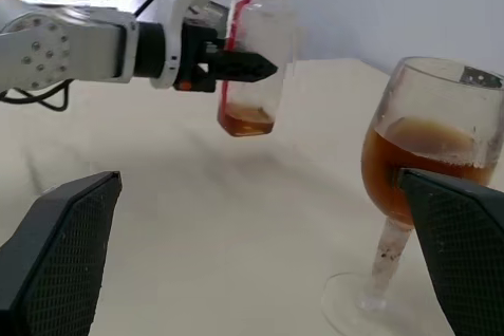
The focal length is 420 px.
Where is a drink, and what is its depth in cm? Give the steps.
Location: (418, 144)
Endpoints: (367, 191), (467, 134)
Apparent size = √((467 - 367)² + (191 - 134)²) = 115 px
Actual size ≈ 6.8 cm
Distance from the camera = focal length × actual size / apparent size = 420 × 6.8 / 115 = 24.8 cm
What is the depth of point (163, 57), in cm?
36.3
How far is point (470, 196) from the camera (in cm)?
7.7
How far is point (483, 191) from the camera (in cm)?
7.9
